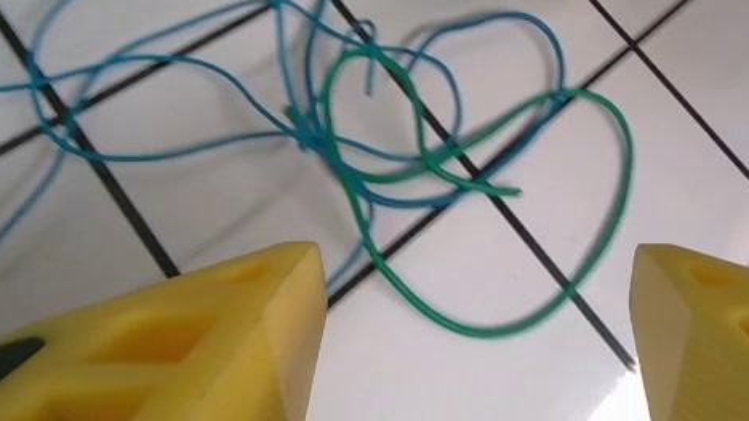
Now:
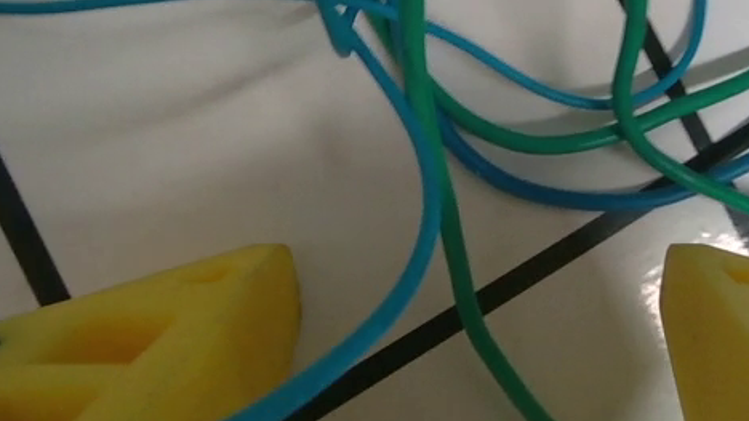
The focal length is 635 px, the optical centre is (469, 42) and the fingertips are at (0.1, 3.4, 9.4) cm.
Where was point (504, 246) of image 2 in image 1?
[389, 229]
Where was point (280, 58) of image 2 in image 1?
[274, 165]
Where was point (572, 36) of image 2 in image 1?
[398, 130]
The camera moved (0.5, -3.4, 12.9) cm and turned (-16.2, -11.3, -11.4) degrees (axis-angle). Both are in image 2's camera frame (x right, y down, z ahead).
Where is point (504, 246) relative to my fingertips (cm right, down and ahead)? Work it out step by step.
Match in image 1: (389, 229)
Lens distortion: small
Without the rotation = (389, 229) rotated by (16.2, 11.3, 11.4) degrees = (499, 38)
Parallax in y = 38 − 246 = -208 px
Pixels from centre = 38 − 42 = -4 px
Depth = (focal length × move down − pixels from centre × move ahead) ÷ parallax = (635 × (-3.4) − (-4) × 12.9) ÷ (-208) = (-2159 − (-51.6)) ÷ (-208) = -2107.4 ÷ (-208) = 10.1 cm
Right of the camera = (x − centre x) × depth ÷ focal length = (504 − 469) × 10.1 ÷ 635 = 0.6 cm
Down from the camera = (y − centre y) × depth ÷ focal length = (246 − 42) × 10.1 ÷ 635 = 3.2 cm
Offset = (right, down, depth) − fingertips = (0.6, 3.2, 10.1) − (0.1, 3.4, 9.4) = (0.5, -0.2, 0.7) cm
If I closed now, would that point be between the fingertips? maybe
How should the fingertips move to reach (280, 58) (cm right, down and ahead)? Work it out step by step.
Match in image 1: (274, 165)
Lens distortion: small
Without the rotation = (274, 165) rotated by (16.2, 11.3, 11.4) degrees = (404, -44)
Parallax in x = 404 − 280 = 124 px
Pixels from centre = 404 − 469 = -65 px
Depth = (focal length × move right − pixels from centre × move ahead) ÷ parallax = (635 × 0.5 − (-65) × 12.9) ÷ 124 = (317.5 − (-838.5)) ÷ 124 = 1156 ÷ 124 = 9.3 cm
Right of the camera = (x − centre x) × depth ÷ focal length = (280 − 469) × 9.3 ÷ 635 = -2.8 cm
Down from the camera = (y − centre y) × depth ÷ focal length = (58 − 42) × 9.3 ÷ 635 = 0.2 cm
Offset = (right, down, depth) − fingertips = (-2.8, 0.2, 9.3) − (0.1, 3.4, 9.4) = (-2.9, -3.2, -0.1) cm
If I closed now, would that point be between the fingertips? no
